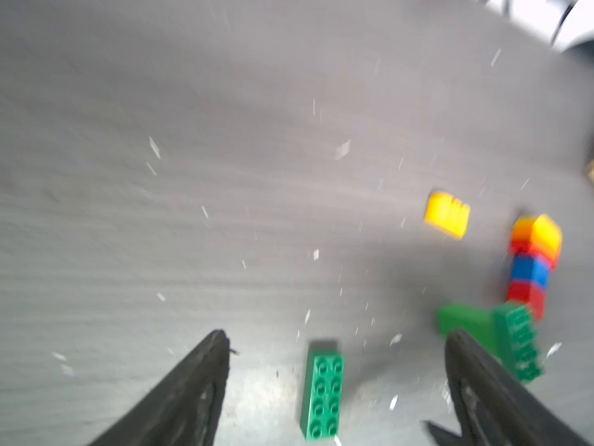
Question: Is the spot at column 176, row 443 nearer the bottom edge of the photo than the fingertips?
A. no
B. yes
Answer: B

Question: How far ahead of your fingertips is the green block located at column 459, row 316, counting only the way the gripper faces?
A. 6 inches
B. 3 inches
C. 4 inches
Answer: A

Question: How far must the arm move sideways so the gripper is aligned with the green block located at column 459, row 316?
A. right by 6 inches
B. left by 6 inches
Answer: A

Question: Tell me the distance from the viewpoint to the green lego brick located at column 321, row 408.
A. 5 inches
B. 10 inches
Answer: B

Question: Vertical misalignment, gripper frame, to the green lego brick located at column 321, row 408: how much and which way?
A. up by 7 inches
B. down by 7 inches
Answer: B

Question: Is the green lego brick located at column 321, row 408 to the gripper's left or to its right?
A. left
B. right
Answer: A

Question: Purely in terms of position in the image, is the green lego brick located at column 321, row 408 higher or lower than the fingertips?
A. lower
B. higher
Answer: A

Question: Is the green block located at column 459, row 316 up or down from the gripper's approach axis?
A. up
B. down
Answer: B

